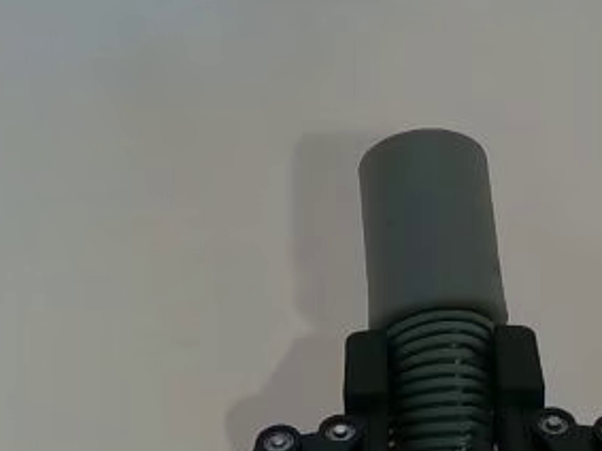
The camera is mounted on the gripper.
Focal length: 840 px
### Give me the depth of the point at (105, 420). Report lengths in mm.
251

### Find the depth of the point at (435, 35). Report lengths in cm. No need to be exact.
33

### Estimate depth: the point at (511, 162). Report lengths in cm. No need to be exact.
31

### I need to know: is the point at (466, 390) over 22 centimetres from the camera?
No.

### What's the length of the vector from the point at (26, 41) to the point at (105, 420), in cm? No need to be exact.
14

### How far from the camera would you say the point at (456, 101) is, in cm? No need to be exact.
32

